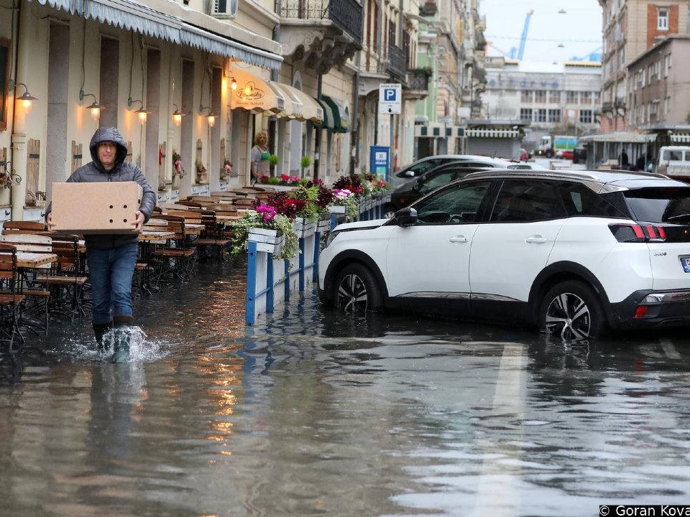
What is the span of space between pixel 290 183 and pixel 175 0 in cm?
600

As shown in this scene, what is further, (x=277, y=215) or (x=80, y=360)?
(x=277, y=215)

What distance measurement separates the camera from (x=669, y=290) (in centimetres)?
1112

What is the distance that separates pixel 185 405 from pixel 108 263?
2.18 metres

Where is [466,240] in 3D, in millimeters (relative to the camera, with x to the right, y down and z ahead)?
(1111, -168, 12217)

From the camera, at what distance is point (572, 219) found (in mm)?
11495

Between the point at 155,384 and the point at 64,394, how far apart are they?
2.34ft

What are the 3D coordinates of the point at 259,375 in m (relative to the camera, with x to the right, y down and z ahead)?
(-0.60, 0.83, 9.36)

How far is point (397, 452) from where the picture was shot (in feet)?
22.8

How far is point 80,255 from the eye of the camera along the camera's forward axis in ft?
44.3

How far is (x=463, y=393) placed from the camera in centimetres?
884

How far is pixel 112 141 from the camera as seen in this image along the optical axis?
9944 mm

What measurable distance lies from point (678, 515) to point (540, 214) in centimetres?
628

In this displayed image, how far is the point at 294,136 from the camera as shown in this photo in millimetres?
37618

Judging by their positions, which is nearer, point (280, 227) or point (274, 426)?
point (274, 426)

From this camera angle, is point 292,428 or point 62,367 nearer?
point 292,428

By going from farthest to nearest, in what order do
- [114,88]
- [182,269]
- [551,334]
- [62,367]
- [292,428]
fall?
[114,88] > [182,269] > [551,334] > [62,367] > [292,428]

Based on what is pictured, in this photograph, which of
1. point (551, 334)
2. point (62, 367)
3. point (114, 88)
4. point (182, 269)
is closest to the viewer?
point (62, 367)

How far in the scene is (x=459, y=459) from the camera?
6.83 m

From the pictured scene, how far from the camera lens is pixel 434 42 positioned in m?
76.2

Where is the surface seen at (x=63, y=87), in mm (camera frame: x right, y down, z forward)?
(-3806, -2309, 17980)

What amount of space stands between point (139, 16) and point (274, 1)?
17.5 metres

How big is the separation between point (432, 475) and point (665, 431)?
1897 mm
